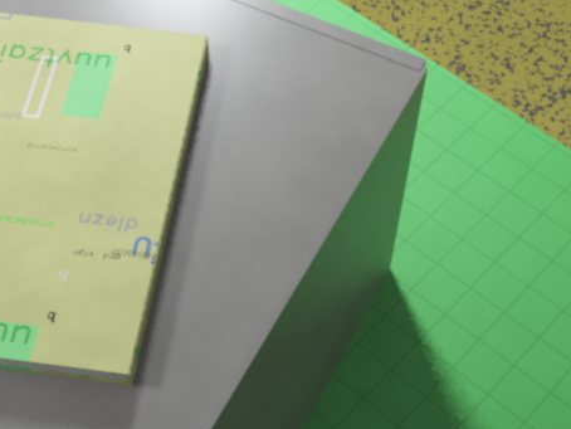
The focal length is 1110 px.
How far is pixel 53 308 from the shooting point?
579mm

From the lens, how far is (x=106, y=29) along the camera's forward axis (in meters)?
0.697

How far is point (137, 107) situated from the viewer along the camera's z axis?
661 mm

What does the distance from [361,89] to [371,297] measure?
0.739 feet

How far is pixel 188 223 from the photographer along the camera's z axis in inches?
24.75

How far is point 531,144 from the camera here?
0.975 meters

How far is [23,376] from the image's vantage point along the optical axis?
1.871ft

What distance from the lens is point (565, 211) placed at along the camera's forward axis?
0.934 meters

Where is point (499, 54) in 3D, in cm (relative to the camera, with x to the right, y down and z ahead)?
(42.6, -31.7, 222.9)

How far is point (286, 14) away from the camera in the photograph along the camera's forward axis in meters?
0.725

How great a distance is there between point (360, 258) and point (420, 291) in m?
0.149

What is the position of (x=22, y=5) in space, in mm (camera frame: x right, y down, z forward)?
(-171, -136, 725)

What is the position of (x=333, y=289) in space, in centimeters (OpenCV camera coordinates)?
(3.1, 4.8, 70.9)

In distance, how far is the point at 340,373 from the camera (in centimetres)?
84.1
